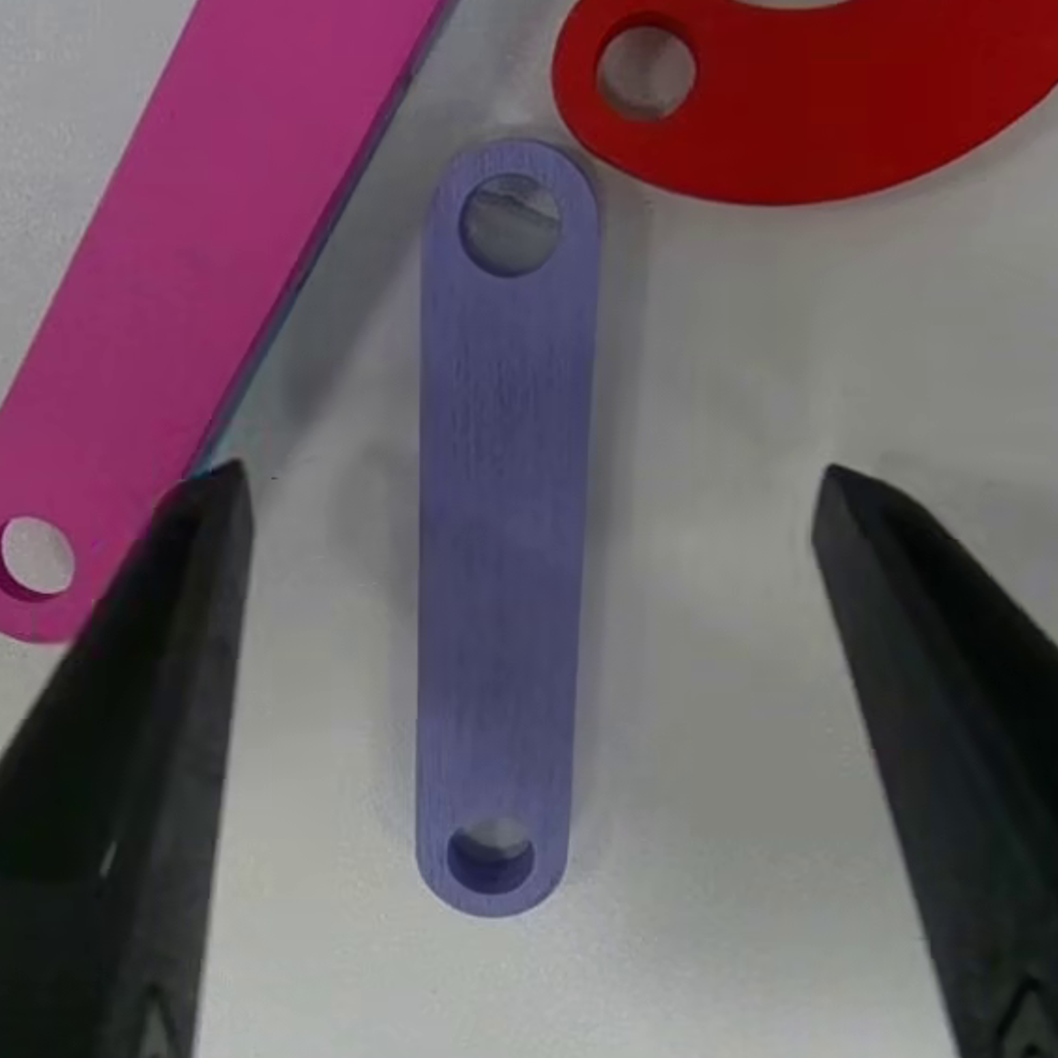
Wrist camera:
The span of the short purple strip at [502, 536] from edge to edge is 1.8 cm.
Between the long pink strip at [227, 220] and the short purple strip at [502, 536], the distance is 4.4 cm.
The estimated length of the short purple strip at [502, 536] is 8.9 cm.
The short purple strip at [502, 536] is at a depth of 13.2 cm.
